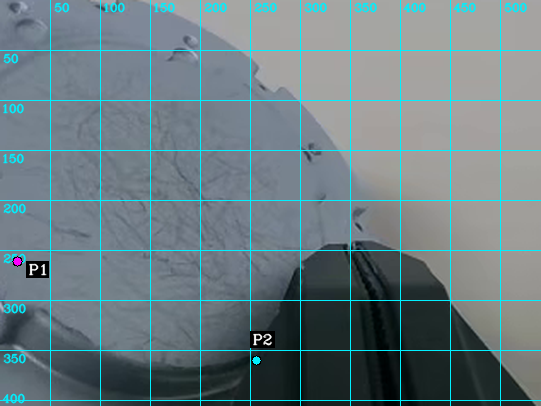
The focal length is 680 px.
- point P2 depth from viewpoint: 3 in
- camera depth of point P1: 3 in
